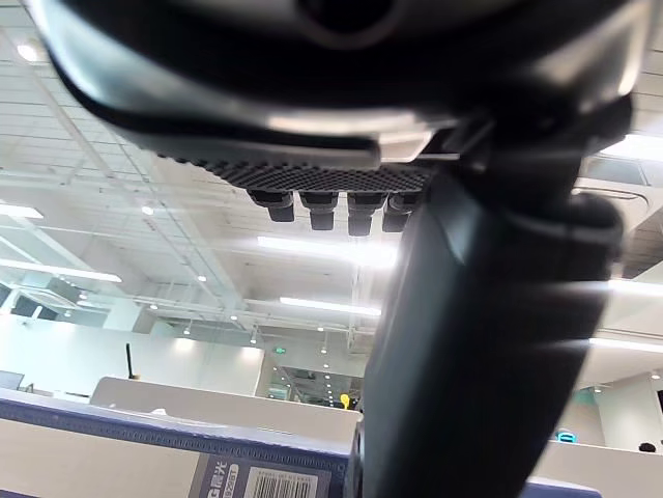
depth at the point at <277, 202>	0.111 meters
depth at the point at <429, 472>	0.052 meters
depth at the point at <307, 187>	0.074 meters
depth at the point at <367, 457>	0.063 meters
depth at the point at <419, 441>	0.051 meters
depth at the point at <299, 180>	0.068 meters
